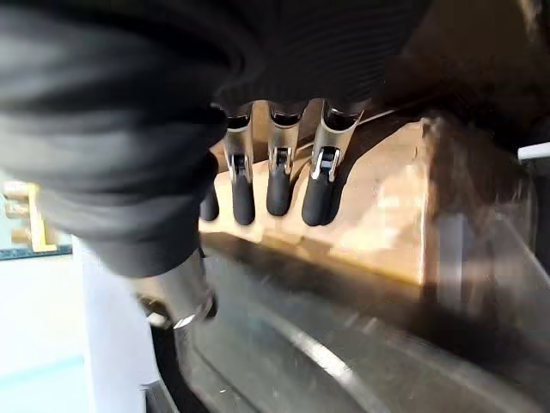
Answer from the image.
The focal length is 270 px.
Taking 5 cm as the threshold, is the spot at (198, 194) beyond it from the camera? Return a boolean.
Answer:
True
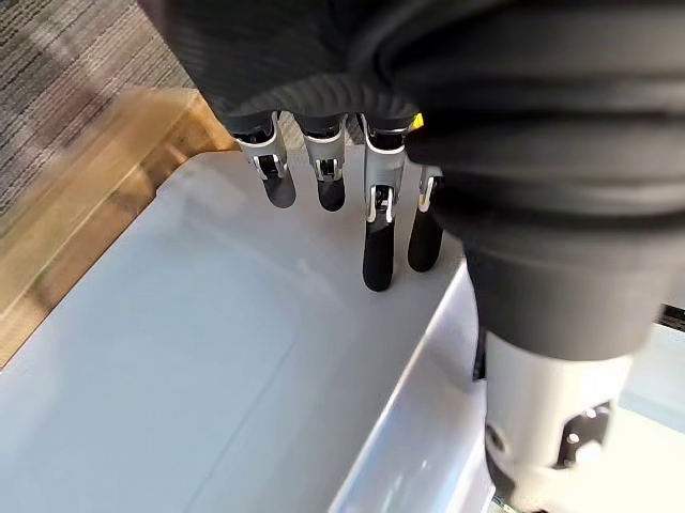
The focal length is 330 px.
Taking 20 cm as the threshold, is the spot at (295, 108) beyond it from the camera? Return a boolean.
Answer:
False
